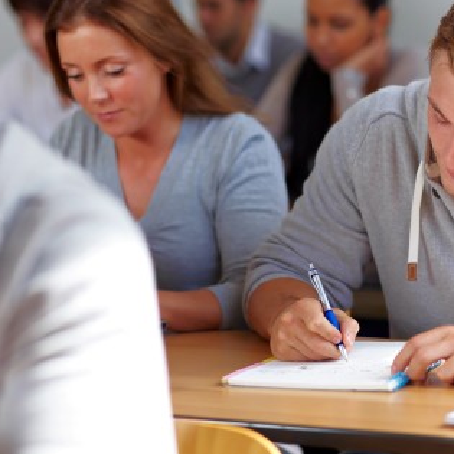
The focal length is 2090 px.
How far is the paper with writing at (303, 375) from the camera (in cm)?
234.7
